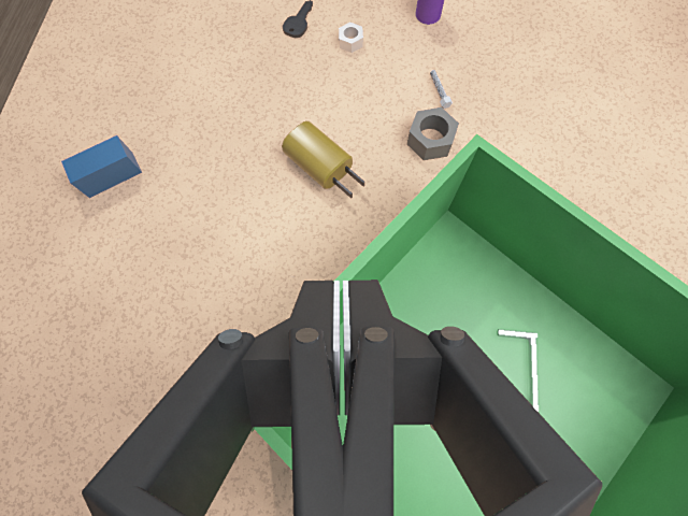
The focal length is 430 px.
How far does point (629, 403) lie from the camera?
10.32 inches

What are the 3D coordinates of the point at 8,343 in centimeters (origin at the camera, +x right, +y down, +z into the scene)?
(-22.4, 5.7, 28.7)

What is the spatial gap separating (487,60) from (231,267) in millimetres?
262

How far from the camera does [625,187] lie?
31.1 centimetres

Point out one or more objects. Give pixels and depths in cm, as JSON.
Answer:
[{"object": "bin", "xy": [554, 294], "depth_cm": 28.5}, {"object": "plug", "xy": [319, 156], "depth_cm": 30.1}, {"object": "block", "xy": [101, 167], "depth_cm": 30.1}, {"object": "nut", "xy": [436, 124], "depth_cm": 32.3}, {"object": "hex key", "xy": [531, 359], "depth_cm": 26.8}, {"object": "bolt", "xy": [441, 90], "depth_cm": 33.4}]

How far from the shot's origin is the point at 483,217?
0.278 metres

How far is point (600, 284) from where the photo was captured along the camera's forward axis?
241 mm

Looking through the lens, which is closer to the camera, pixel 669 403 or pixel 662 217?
pixel 669 403

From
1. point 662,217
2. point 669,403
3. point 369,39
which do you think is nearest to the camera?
point 669,403

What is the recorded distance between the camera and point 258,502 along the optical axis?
0.253 m

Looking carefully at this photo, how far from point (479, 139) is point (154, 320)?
23.4cm

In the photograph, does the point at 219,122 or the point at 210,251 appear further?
the point at 219,122

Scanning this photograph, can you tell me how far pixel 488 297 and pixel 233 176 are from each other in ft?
0.662

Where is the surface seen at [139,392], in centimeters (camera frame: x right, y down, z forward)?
(-13.1, 8.6, 27.4)

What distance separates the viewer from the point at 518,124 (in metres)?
0.330

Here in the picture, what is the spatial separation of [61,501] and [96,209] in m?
0.191

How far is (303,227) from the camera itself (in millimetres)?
307

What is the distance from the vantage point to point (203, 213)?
31.3 cm
